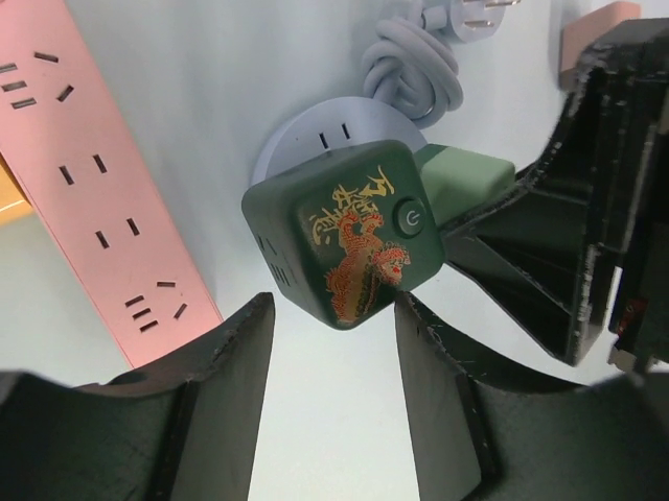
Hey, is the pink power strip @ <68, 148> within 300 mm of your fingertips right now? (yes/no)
yes
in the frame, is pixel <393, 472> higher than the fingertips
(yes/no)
no
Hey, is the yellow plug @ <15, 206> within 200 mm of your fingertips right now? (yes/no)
yes
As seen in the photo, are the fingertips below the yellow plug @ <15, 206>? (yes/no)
yes
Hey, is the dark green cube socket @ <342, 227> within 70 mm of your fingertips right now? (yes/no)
yes
